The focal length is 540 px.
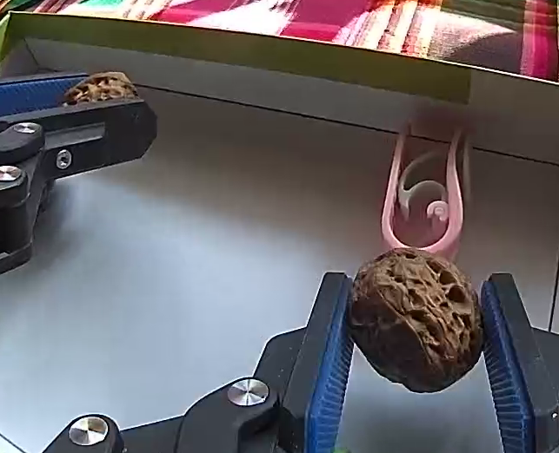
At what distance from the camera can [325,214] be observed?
162 mm

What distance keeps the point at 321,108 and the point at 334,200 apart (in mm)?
33

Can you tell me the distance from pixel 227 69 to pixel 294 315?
8.7 centimetres

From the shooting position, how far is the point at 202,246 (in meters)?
0.166

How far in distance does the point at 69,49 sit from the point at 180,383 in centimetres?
14.7

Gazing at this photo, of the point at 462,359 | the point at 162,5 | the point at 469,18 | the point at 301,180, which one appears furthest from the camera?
the point at 162,5

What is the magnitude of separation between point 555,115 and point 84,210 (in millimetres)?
158

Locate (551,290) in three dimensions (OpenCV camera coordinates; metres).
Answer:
(0.073, 0.019, 0.133)

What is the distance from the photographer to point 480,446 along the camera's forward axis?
118 mm

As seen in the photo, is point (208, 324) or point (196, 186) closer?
point (208, 324)

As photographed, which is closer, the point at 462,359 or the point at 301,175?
the point at 462,359

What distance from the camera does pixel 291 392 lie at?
0.085 m

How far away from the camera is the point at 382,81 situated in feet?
0.504

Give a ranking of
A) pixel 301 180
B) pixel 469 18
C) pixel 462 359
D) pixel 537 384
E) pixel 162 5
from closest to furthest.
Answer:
pixel 537 384 → pixel 462 359 → pixel 301 180 → pixel 469 18 → pixel 162 5

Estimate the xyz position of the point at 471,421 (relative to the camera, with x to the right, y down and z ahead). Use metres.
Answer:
(0.045, 0.050, 0.122)

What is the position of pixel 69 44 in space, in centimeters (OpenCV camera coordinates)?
(-9.3, -7.2, 20.8)

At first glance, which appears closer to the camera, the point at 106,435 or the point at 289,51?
the point at 106,435

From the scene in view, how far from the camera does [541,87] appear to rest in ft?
0.422

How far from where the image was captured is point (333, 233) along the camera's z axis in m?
0.158

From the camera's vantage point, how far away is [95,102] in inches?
5.64

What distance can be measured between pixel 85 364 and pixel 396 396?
9.2cm

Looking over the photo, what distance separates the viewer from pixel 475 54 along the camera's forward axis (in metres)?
0.185

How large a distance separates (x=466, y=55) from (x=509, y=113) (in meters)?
0.055
